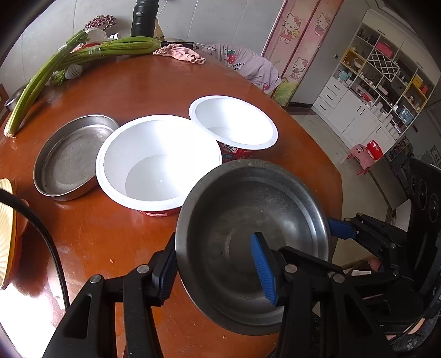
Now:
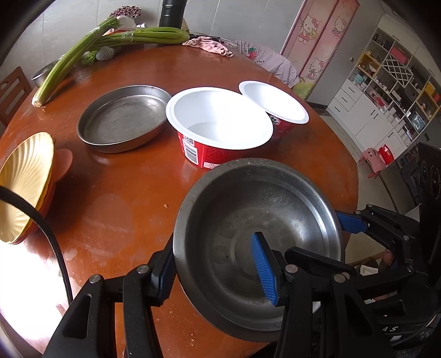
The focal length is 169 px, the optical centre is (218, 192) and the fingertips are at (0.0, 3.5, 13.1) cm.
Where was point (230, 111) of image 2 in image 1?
[179, 140]
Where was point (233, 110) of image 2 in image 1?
[181, 139]
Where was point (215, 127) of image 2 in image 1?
[164, 161]
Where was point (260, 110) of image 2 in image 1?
[209, 139]
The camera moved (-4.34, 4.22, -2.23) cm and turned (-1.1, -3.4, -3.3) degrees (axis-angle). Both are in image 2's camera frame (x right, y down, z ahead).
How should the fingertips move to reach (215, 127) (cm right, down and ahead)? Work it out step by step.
Same point in image 1: (164, 161)
Lens distortion: small
With the camera's turn undone = (164, 161) rotated by (1.1, 3.4, 3.3) degrees = (177, 155)
Shift in x = 177 − 215 = -38 px
Pixels from centre = 177 − 218 = -41 px
Depth = (focal length × move right − pixels from centre × move ahead) ÷ shift = (169 × (-4.34) − (-41) × (-2.23)) ÷ (-38) = (-733.46 − 91.43) ÷ (-38) = -824.89 ÷ (-38) = 21.7 cm
Right of the camera ≈ -0.4 cm
Down from the camera ≈ -8.7 cm
Offset = (right, down, depth) − fingertips = (-0.4, -8.7, 21.7) − (0.0, 3.5, 13.1) = (-0.4, -12.2, 8.6) cm
Between the fingers? no
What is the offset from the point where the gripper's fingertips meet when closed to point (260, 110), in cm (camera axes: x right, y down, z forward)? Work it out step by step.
Same point in image 1: (209, 139)
Lens distortion: too large to triangulate
Estimated depth ≈ 17.4 cm
Right of the camera ≈ 4.8 cm
Down from the camera ≈ -9.5 cm
Offset = (right, down, depth) − fingertips = (4.8, -9.5, 17.4) − (0.0, 3.5, 13.1) = (4.8, -13.0, 4.3) cm
Between the fingers? no
